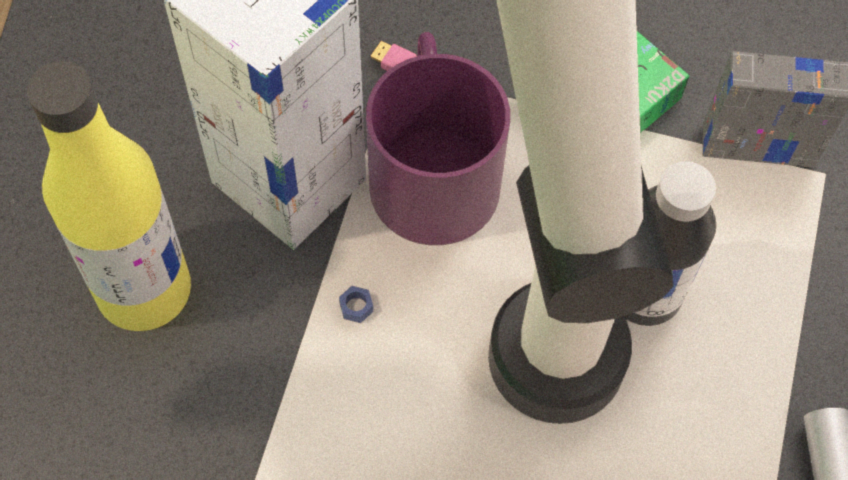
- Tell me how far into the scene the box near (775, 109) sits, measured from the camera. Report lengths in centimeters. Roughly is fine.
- 83 cm
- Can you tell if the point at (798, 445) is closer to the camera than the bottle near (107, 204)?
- nope
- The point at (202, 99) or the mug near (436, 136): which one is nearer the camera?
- the point at (202, 99)
